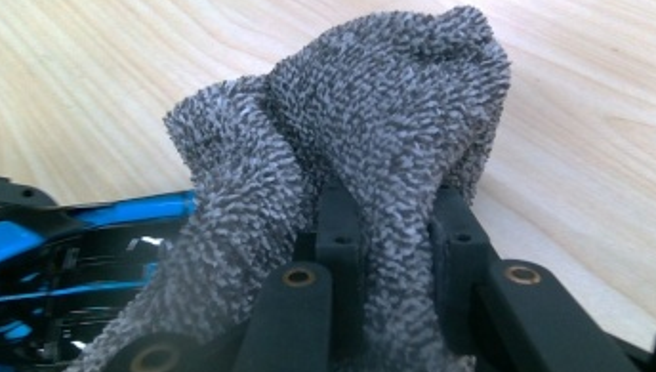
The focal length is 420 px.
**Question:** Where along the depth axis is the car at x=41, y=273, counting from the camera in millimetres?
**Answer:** 119mm or so.

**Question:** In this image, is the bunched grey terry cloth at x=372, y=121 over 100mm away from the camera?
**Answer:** no

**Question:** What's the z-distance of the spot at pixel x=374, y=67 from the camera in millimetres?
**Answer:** Depth: 87mm.

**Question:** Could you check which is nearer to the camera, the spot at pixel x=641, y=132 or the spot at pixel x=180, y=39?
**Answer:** I'd say the spot at pixel x=641, y=132.

